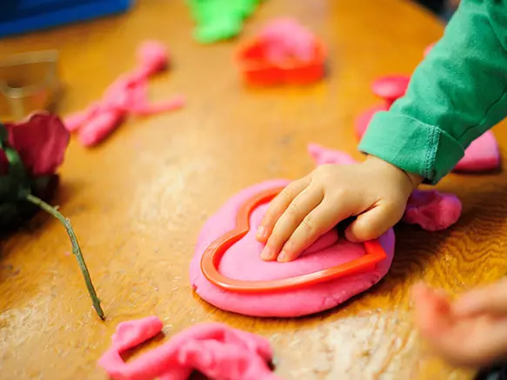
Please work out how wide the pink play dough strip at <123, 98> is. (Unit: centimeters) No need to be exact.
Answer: 3 cm
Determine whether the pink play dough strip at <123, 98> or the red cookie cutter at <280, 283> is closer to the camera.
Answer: the red cookie cutter
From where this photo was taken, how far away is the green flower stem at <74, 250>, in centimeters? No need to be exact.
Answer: 50 cm
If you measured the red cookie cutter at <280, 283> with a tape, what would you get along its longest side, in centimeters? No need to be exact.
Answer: 10 cm
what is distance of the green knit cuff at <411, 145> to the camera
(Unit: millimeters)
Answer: 505 mm
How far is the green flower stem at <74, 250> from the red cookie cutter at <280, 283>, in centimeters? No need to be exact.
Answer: 13 cm
